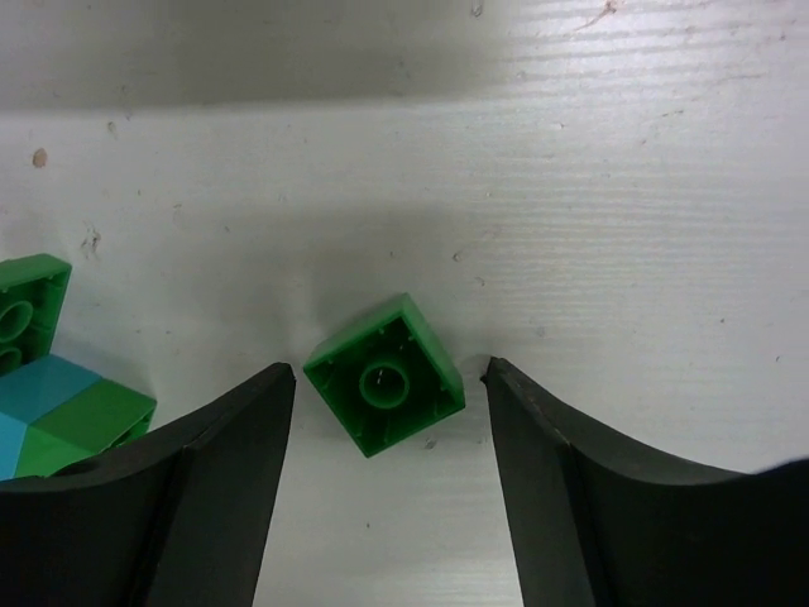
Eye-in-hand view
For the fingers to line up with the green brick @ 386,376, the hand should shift 0.1 centimetres left.
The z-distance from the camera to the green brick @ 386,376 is 14.6 centimetres.
